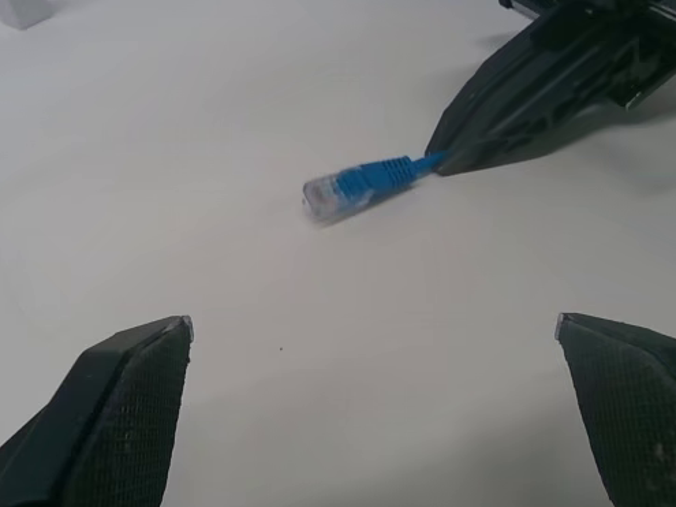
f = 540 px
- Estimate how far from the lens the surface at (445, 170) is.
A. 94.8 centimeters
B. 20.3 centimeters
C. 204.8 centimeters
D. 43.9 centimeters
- B
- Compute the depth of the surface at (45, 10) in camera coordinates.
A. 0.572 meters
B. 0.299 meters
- B
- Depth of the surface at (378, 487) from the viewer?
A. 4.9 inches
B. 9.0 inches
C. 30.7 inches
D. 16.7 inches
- A
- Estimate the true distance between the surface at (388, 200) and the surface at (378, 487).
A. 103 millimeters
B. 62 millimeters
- A
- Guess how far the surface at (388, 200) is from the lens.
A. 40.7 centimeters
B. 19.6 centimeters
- B
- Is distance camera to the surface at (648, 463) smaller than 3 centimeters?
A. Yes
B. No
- B
